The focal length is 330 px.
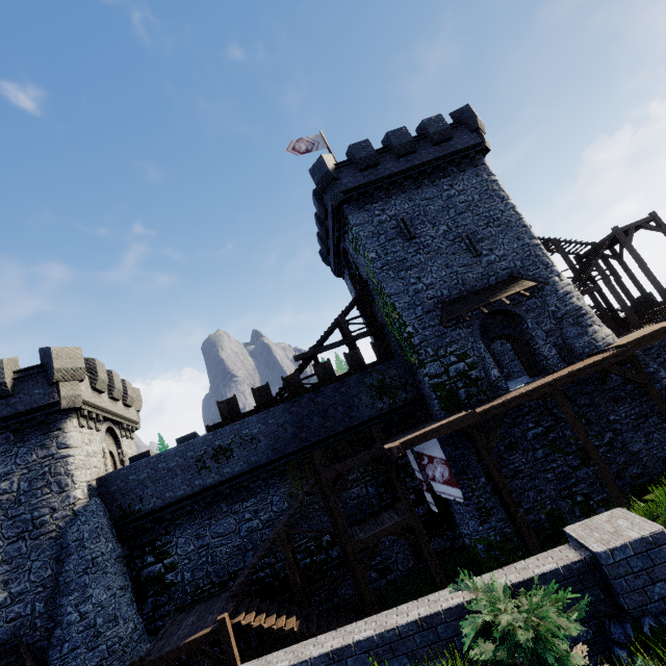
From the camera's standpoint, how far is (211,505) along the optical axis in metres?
17.3

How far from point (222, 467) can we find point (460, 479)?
11910mm

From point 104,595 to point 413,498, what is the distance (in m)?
14.7

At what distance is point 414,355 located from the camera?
18.2 m

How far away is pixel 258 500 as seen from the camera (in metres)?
17.6

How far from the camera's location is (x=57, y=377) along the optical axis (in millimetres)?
16250

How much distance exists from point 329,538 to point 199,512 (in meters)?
6.88

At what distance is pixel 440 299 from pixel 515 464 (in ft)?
29.6

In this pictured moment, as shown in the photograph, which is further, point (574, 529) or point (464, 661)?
point (574, 529)

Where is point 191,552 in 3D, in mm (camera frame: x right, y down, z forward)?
(-7079, 10998, 16719)

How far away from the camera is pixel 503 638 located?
11.4 ft

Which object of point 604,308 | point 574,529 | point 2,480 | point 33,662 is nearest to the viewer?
point 574,529

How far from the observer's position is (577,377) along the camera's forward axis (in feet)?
47.8

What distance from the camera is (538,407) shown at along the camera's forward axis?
54.3 feet

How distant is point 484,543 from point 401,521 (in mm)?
3581

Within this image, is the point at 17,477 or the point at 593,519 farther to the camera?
the point at 17,477

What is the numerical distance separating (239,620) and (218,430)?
8.52 metres

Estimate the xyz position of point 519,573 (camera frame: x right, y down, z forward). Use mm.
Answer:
(2897, 3736, 5164)

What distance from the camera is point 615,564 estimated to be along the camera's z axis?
468 cm

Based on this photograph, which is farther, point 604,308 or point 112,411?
point 604,308

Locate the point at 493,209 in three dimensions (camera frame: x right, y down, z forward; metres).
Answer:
(9.82, -7.53, 20.34)

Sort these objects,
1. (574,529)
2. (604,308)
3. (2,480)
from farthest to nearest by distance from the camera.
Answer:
(604,308) > (2,480) > (574,529)

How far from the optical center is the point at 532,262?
19297 mm
